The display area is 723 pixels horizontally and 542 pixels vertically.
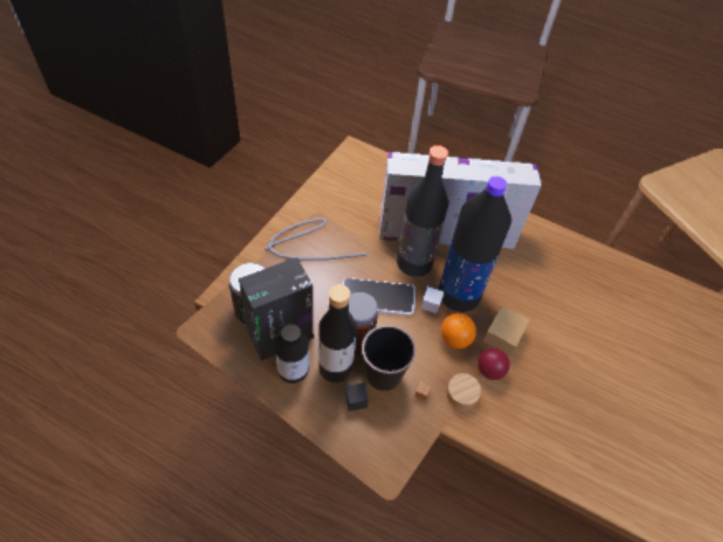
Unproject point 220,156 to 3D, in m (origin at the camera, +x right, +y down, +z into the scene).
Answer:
(-0.551, -0.454, 2.254)

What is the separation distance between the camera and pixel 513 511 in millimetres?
1528

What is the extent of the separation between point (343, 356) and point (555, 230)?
0.609 m

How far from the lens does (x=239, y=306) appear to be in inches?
39.65

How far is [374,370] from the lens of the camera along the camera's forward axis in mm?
918

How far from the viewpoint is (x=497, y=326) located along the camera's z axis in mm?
1035

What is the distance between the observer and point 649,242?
214.4 centimetres

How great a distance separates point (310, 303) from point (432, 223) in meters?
0.262

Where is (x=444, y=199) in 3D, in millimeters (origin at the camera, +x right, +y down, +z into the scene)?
(147, -128, 990)

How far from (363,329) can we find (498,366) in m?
0.244

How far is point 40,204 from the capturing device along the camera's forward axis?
2.072 metres

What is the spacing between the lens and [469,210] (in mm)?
917

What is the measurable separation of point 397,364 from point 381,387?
5.8cm

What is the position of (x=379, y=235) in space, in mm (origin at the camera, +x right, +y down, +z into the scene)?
(39, -76, 1192)

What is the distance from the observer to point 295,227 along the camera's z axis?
119.8 centimetres

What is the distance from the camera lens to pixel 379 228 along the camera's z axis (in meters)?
1.208
